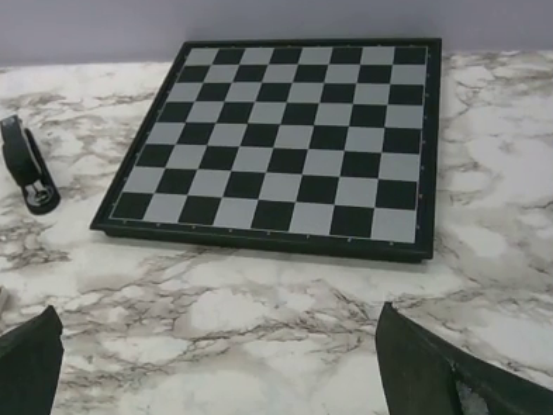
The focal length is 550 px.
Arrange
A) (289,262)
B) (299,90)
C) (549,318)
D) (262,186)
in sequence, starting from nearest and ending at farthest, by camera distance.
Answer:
(549,318), (289,262), (262,186), (299,90)

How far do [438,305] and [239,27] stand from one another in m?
0.430

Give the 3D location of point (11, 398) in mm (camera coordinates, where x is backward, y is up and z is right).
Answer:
(-110, -40, -56)

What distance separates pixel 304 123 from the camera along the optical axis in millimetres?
588

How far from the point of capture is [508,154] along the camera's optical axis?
1.817 ft

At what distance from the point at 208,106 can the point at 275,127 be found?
8.9 cm

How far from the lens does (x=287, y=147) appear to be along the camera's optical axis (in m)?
0.566

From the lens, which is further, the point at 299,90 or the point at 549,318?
the point at 299,90

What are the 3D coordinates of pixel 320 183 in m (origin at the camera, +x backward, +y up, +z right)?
(-0.527, 0.022, 0.040)

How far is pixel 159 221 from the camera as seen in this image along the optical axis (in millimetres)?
519

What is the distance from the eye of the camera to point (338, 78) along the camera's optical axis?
0.635m

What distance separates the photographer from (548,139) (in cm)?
56.0

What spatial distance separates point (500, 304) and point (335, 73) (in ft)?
1.046

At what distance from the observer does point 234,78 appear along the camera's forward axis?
2.159 feet

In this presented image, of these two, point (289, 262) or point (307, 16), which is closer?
point (289, 262)

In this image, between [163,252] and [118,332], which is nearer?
[118,332]

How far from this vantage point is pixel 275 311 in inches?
18.21

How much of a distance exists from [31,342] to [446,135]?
0.523 meters

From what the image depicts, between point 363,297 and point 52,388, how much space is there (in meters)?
0.353

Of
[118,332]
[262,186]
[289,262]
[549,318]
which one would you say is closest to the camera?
[549,318]

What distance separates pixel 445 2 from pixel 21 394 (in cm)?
63.7

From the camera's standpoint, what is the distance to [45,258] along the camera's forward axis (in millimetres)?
533

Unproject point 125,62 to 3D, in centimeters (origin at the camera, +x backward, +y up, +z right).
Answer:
(-75.3, 19.5, -20.5)
